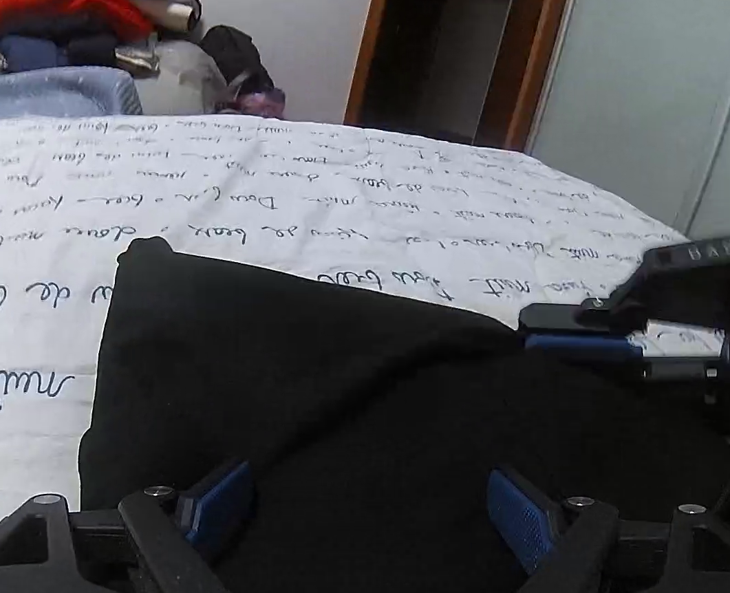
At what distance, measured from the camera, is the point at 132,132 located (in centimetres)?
53.0

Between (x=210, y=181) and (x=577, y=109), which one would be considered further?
(x=577, y=109)

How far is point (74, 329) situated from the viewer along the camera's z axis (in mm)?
204

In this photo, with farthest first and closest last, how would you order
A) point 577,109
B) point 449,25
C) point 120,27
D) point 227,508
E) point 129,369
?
point 449,25
point 120,27
point 577,109
point 129,369
point 227,508

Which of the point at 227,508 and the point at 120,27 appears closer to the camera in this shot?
the point at 227,508

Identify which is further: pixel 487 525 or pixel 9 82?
pixel 9 82

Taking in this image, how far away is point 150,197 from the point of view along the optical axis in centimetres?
35.3

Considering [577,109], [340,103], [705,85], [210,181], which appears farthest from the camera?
[340,103]

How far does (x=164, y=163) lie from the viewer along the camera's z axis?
0.44 meters

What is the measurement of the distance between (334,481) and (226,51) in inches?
91.27

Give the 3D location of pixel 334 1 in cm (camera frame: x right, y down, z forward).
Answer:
(-15.7, -146.6, 223.5)

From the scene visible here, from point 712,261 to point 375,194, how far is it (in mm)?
328

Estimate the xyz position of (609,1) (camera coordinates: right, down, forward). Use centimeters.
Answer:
(66.9, -85.1, 114.7)

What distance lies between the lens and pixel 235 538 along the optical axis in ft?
0.40

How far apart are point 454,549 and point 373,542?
23 mm

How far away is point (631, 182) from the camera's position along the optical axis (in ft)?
3.48

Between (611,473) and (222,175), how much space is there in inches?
14.82

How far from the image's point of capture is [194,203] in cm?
35.5

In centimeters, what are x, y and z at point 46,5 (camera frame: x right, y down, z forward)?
(-111.9, -107.3, 134.3)

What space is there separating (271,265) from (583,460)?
7.73 inches

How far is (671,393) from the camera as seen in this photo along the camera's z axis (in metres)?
0.22

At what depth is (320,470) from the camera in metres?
0.15

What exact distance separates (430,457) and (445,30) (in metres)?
3.90
